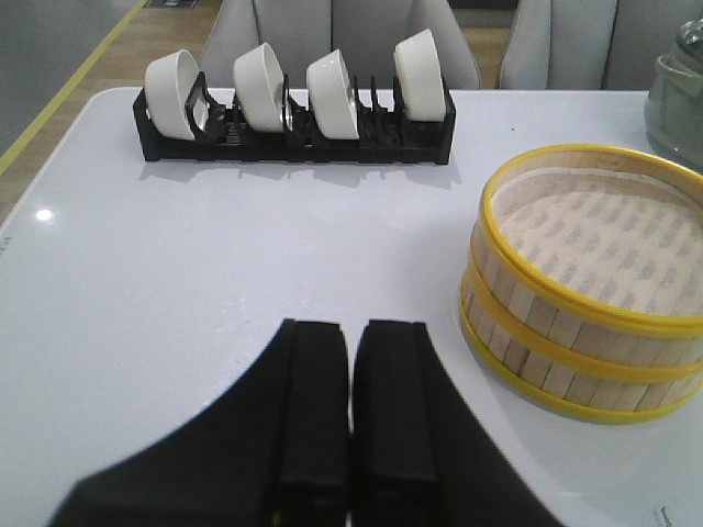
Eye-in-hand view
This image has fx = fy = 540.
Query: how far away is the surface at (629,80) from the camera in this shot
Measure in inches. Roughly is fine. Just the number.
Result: 42
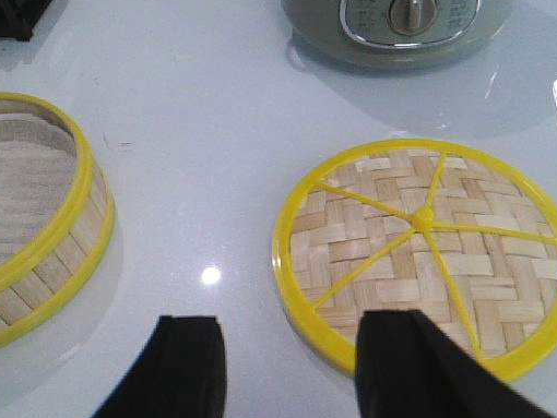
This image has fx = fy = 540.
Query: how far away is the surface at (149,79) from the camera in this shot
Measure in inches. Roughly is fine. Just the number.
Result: 23
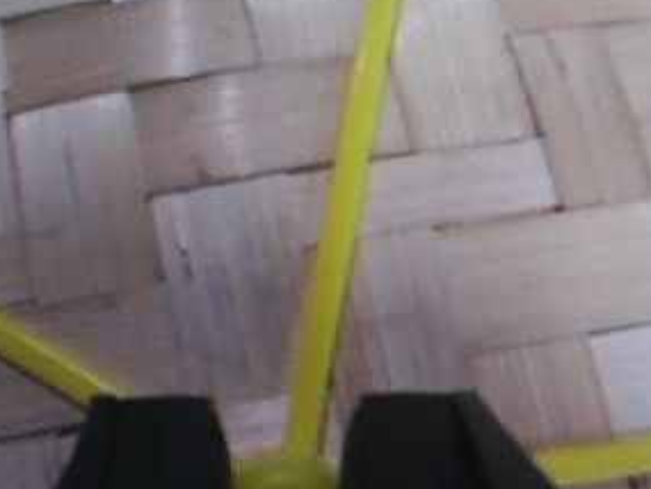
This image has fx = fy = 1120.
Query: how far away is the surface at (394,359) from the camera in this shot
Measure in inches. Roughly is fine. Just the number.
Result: 5
